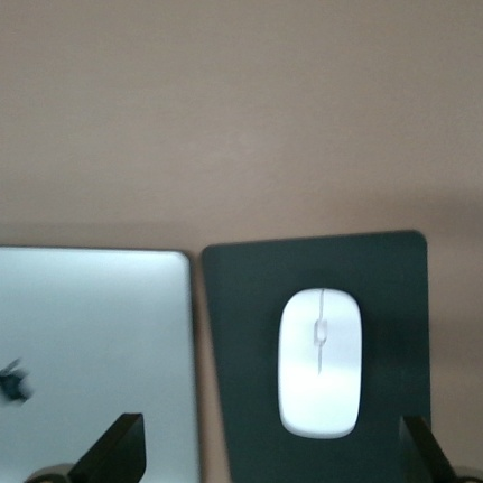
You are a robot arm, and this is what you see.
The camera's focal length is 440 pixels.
The range from the camera to the laptop @ column 62, row 359 is 33.7 cm.
Along the camera's viewing axis, the mouse @ column 318, row 361 is 31.2 cm out.
In this image, the laptop @ column 62, row 359 sits on the gripper's left.
